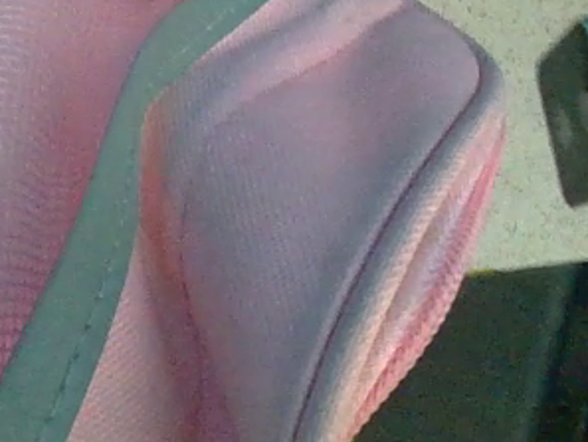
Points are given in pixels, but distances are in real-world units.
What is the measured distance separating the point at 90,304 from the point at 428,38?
0.205 feet

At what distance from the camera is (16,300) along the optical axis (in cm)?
12.4

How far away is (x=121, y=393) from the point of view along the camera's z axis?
117mm

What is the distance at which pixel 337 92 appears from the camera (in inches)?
4.36

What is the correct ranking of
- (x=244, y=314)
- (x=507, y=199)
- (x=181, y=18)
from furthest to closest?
(x=507, y=199) → (x=181, y=18) → (x=244, y=314)

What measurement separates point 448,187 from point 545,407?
0.212 feet

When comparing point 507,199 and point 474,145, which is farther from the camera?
point 507,199

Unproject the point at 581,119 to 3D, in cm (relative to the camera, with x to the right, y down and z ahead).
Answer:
(6.7, -2.3, 18.3)

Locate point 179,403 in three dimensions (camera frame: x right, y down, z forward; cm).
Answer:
(-1.8, 2.8, 11.7)

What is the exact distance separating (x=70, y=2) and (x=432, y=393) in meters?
0.101

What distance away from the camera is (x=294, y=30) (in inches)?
4.67

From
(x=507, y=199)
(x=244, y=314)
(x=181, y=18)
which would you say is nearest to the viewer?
(x=244, y=314)

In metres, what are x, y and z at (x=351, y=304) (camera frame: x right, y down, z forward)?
(0.006, 0.009, 0.087)

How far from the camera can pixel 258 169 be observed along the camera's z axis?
10.5cm

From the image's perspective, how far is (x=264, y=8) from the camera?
0.123 m

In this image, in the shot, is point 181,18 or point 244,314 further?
point 181,18

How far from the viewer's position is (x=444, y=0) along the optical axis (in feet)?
1.493

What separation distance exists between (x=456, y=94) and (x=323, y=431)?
1.92 inches

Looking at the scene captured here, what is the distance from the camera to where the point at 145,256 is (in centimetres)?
11.8

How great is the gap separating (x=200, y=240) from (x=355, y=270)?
2.6 cm

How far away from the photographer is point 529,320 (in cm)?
14.1

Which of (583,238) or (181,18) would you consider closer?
(181,18)
